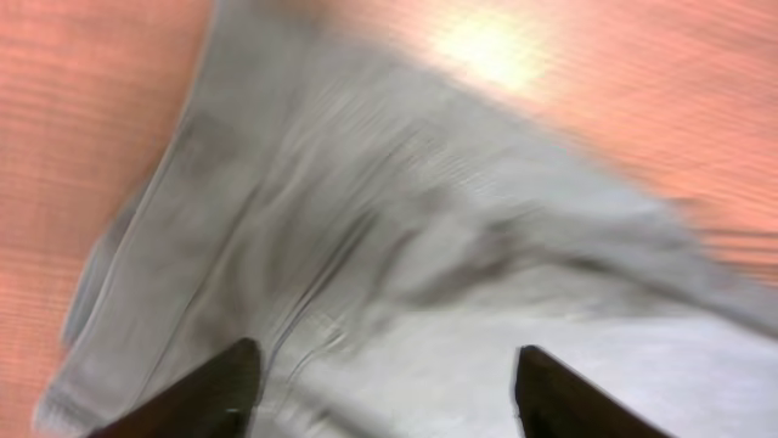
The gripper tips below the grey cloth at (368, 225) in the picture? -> Yes
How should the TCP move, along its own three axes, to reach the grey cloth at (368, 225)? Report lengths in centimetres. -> left by 1.2, down by 3.0, forward by 13.1
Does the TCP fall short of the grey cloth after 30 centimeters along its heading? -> No
